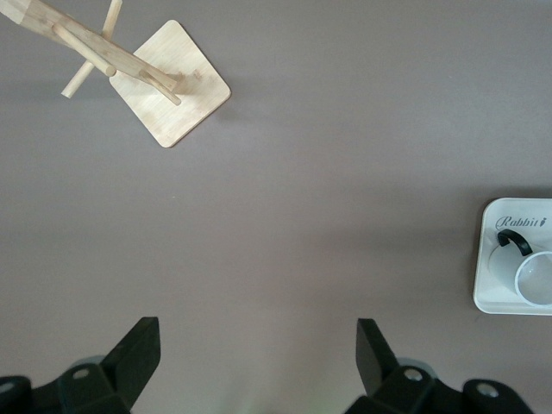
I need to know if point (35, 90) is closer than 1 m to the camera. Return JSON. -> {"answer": true}
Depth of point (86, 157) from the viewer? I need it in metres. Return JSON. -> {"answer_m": 0.627}
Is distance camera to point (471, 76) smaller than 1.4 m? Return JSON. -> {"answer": true}
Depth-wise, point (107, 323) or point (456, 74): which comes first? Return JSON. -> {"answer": "point (456, 74)"}
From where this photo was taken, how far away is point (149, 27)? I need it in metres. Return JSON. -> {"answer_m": 0.583}
